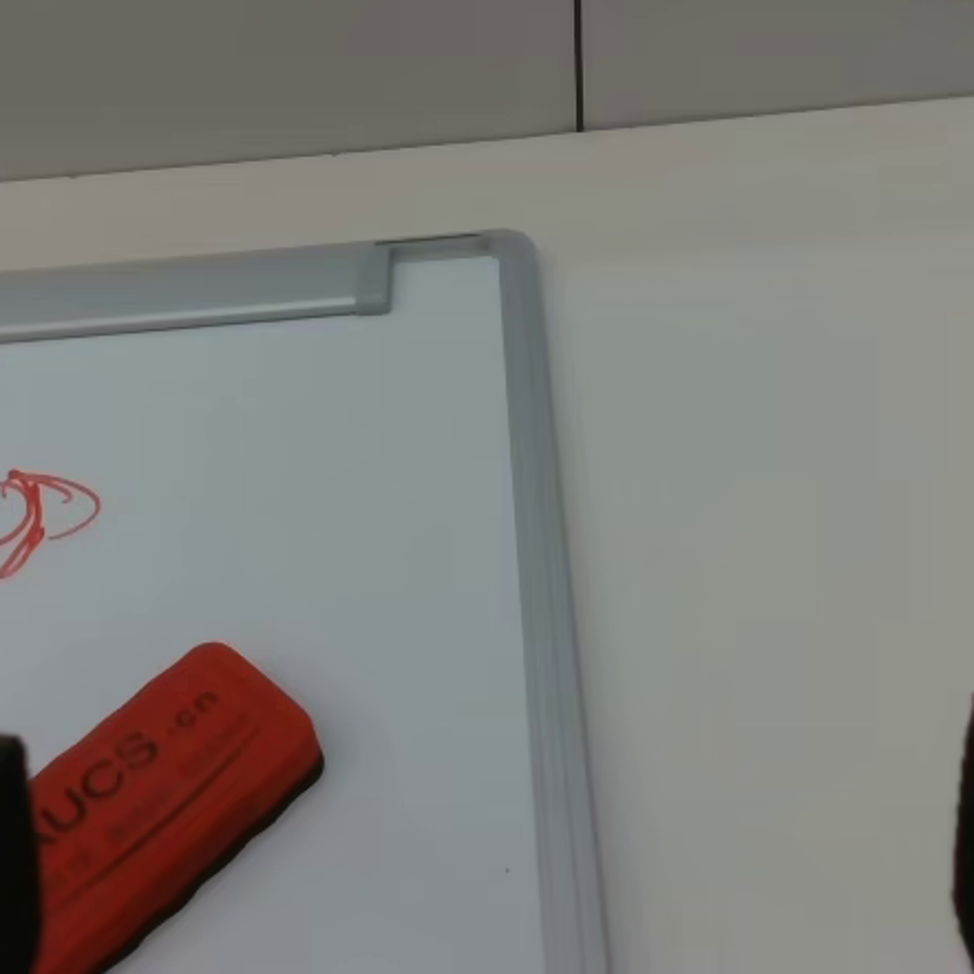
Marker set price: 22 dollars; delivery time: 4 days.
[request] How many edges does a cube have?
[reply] Twelve edges
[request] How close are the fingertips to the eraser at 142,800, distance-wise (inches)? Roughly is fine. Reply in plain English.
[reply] The eraser at 142,800 is 12 in away.
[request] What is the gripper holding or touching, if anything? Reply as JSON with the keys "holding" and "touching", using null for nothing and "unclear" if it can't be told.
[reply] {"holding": null, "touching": "unclear"}
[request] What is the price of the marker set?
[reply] The marker set costs 22 dollars.
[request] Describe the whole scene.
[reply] The corner of a whiteboard with a grey frame is seen against a pale surface, with grey panels along the top of the photo. A red eraser with dark lettering is on the board, and there is a red marker scribble near the left edge. Dark shapes, likely the gripper's fingers, show at the lower left and right edges.
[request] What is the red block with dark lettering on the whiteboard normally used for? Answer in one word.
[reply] Erasing
